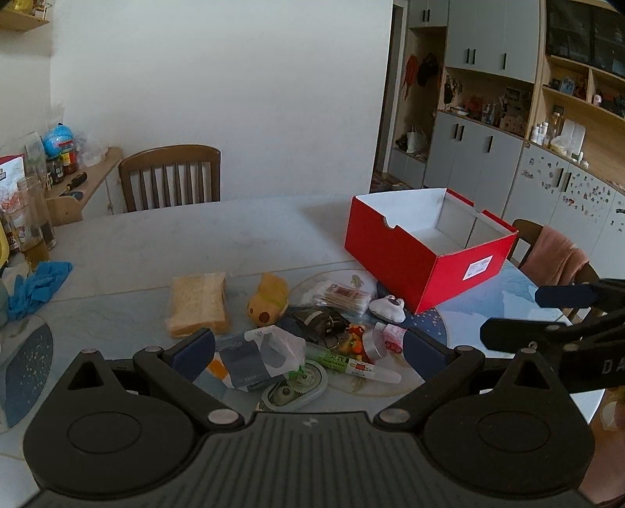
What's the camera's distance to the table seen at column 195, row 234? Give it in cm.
55.4 cm
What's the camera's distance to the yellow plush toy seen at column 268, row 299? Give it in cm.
36.7 cm
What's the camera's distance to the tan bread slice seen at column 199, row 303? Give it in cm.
37.0 cm
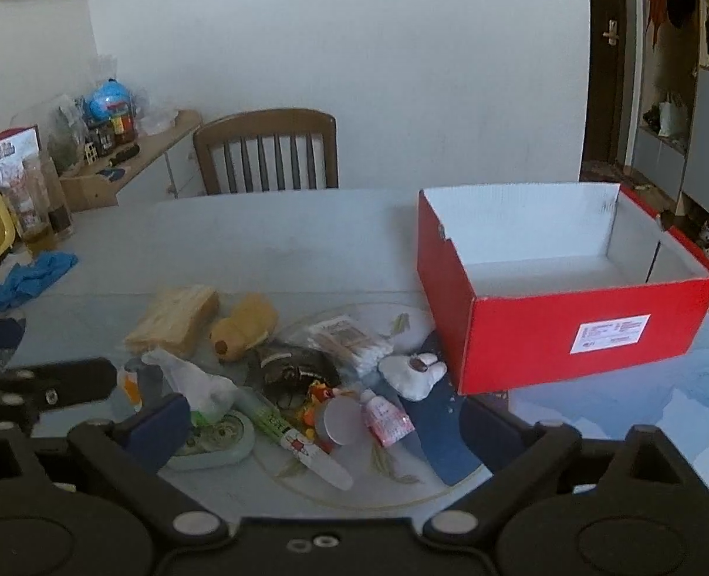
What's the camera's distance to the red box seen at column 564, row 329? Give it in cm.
32.2 cm
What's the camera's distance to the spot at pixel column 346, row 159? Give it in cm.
136.7 cm
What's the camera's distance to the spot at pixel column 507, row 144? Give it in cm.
131.1 cm
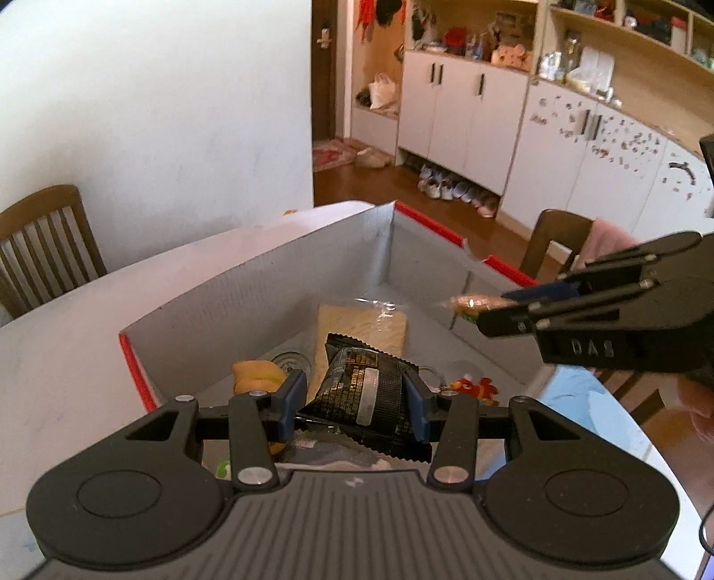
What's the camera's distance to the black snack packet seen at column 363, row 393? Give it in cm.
13.2 cm
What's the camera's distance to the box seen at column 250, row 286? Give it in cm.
26.0 cm
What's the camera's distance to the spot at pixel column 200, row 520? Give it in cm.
4.3 cm
